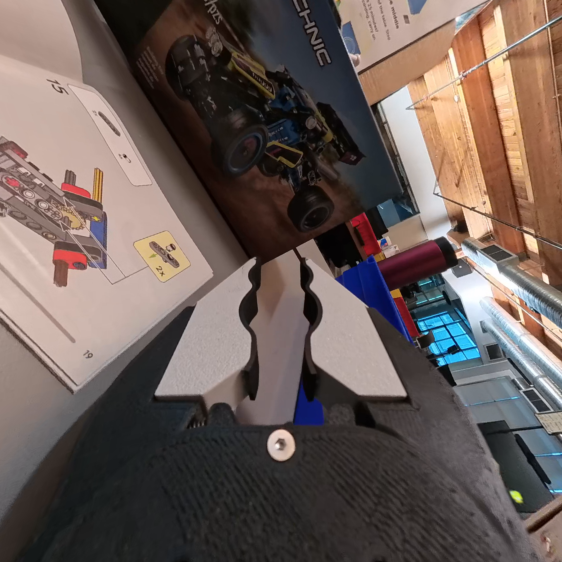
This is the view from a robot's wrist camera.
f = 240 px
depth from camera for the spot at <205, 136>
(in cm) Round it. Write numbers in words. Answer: Nineteen centimetres.
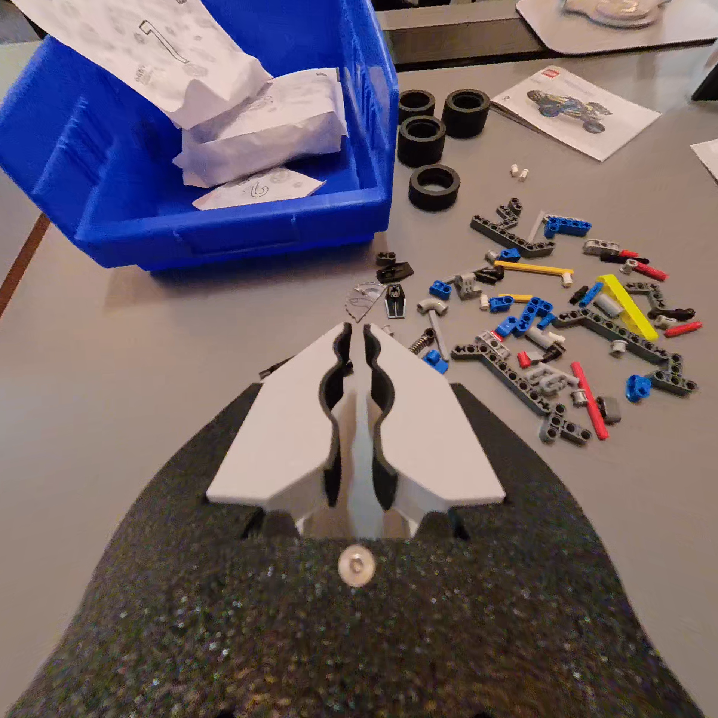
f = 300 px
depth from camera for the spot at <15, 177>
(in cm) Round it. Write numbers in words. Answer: Sixteen centimetres.
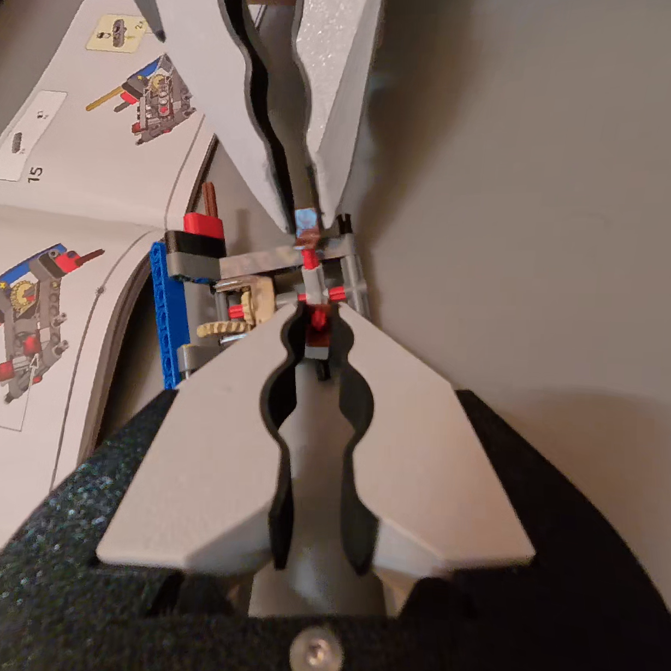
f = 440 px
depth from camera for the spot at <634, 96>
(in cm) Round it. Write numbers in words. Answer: Eighteen centimetres.
